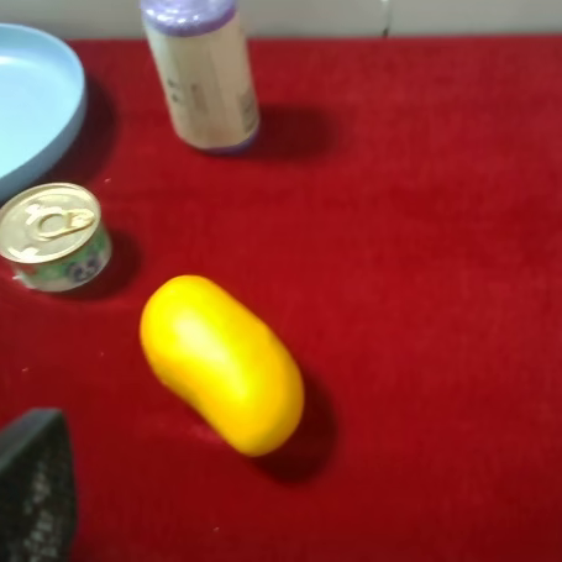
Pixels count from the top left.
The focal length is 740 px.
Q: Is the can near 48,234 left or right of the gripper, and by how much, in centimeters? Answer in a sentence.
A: Measured sideways from the fingers, the position of the can near 48,234 is 18.2 cm to the left.
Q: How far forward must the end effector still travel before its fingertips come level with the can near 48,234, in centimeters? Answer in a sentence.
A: In the pointing direction, the distance still to close between the jaws and the can near 48,234 is 34.0 cm.
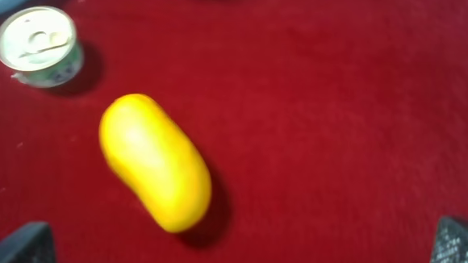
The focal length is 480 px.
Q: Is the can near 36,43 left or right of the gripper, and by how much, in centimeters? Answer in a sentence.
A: Measured sideways from the fingers, the position of the can near 36,43 is 16.8 cm to the left.
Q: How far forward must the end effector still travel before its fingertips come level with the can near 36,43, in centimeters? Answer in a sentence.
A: In the pointing direction, the distance still to close between the jaws and the can near 36,43 is 32.1 cm.
